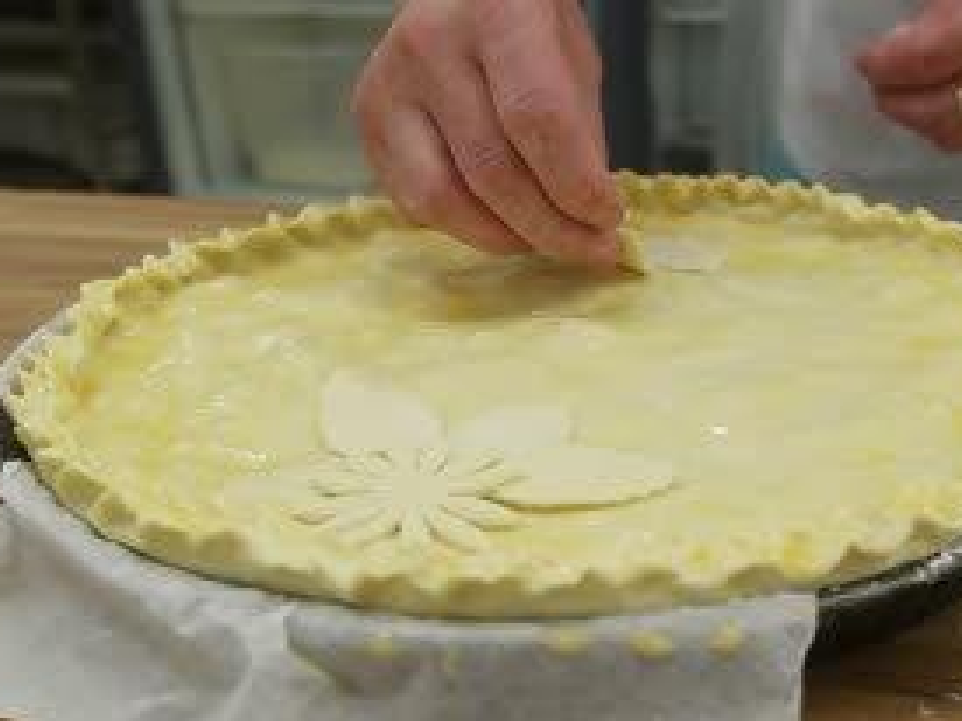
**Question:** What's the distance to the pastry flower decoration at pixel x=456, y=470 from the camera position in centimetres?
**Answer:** 64.9 cm.

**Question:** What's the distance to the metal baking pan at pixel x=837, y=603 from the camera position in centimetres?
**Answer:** 59.6 cm.

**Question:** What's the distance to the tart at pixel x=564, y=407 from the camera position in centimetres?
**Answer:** 70.7 cm.

